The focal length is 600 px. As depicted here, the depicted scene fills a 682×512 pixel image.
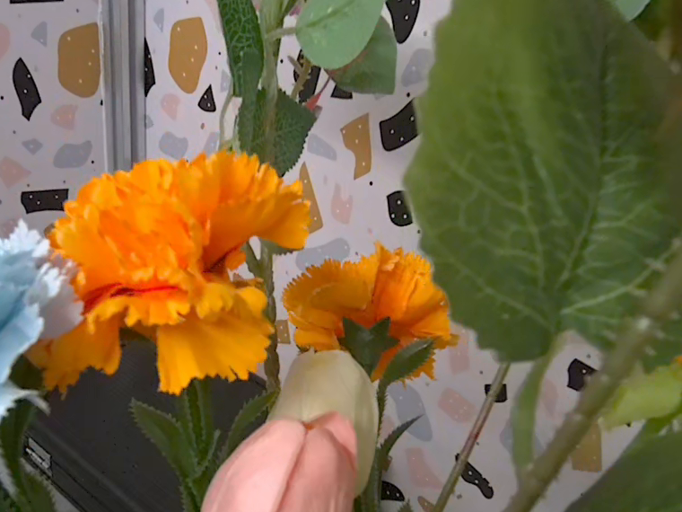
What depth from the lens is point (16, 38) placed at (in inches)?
22.51

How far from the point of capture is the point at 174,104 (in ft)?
2.097

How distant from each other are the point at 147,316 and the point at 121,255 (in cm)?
1.3

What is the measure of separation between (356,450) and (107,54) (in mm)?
592

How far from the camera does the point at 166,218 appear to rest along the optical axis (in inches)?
4.79

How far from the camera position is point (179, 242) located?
0.121 m

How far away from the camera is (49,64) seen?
602 mm

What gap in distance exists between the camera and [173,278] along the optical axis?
0.120 m

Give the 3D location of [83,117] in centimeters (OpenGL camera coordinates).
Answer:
(-27.3, 13.1, -64.3)

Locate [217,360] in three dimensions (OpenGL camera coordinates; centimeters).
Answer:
(-2.7, -2.1, -12.7)

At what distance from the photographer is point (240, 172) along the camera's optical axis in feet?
0.429

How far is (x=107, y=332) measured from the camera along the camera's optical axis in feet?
0.391

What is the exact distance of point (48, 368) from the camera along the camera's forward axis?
0.378ft

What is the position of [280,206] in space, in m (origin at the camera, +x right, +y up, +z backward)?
(-0.014, 0.009, -0.136)
